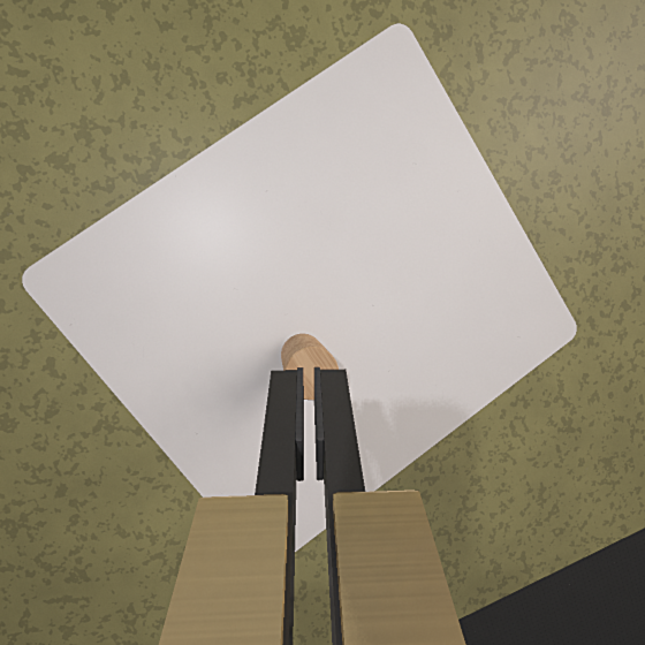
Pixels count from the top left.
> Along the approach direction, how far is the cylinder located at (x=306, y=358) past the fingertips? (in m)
0.096 m.
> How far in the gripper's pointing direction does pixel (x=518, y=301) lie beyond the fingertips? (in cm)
19.3 cm.
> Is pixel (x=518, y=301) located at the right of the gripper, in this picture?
Yes.
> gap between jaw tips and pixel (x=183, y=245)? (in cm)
20.9 cm.
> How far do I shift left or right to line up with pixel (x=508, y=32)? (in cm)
Right 17.7 cm.
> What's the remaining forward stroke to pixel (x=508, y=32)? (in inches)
11.3 in.
